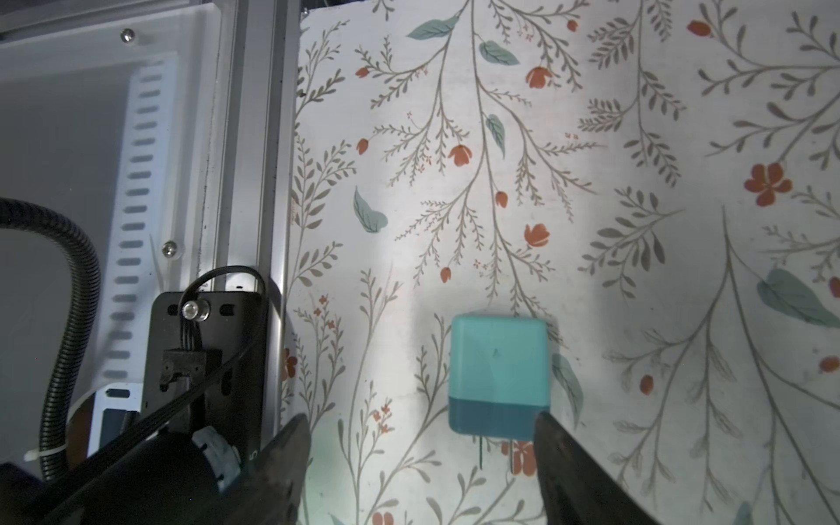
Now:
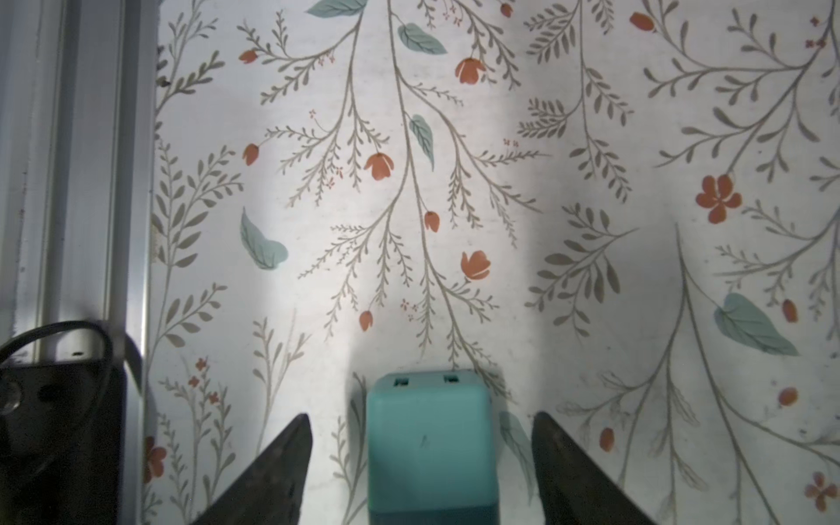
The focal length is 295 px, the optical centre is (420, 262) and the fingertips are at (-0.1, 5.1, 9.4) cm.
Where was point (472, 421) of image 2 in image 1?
[533, 345]
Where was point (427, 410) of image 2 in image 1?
[498, 334]
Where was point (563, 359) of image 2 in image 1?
[610, 315]
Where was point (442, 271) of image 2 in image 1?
[508, 238]
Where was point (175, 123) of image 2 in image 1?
[308, 123]
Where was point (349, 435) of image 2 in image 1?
[429, 360]
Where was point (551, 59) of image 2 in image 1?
[611, 65]
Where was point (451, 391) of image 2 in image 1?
[517, 323]
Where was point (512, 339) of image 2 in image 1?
[565, 296]
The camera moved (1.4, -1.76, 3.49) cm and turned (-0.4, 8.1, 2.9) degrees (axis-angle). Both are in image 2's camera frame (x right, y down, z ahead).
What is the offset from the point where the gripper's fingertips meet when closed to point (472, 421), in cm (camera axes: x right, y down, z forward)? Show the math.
Same point in image 1: (533, 345)
Lens distortion: small
With the camera's turn undone = (533, 345) rotated by (0.4, -8.1, -2.9) degrees = (491, 335)
Disparity in y = 335 − 421 = -86 px
Pixels from centre = 335 − 262 = 73 px
Depth = (focal length × move down − pixels from centre × move ahead) ÷ disparity = (295 × (-1.76) − 73 × 3.49) ÷ (-86) = (-519.2 − 254.77) ÷ (-86) = -773.97 ÷ (-86) = 9.0 cm
Right of the camera ≈ 1.6 cm
Down from the camera ≈ 4.5 cm
From the fingertips = (right, down, depth) − fingertips = (1.6, 4.5, 9.0) − (-0.1, 5.1, 9.4) = (1.7, -0.6, -0.4) cm
Would the fingertips close on that exact spot? yes
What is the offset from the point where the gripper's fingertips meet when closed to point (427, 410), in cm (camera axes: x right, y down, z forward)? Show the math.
Same point in image 1: (498, 334)
Lens distortion: small
With the camera's turn undone = (498, 334) rotated by (0.4, -8.1, -2.9) degrees = (458, 327)
Disparity in y = 327 − 410 = -83 px
Pixels from centre = 327 − 262 = 65 px
Depth = (focal length × move down − pixels from centre × move ahead) ÷ disparity = (295 × (-1.76) − 65 × 3.49) ÷ (-83) = (-519.2 − 226.85) ÷ (-83) = -746.05 ÷ (-83) = 9.0 cm
Right of the camera ≈ 0.2 cm
Down from the camera ≈ 4.2 cm
From the fingertips = (right, down, depth) − fingertips = (0.2, 4.2, 9.0) − (-0.1, 5.1, 9.4) = (0.3, -0.9, -0.4) cm
Would the fingertips close on that exact spot? yes
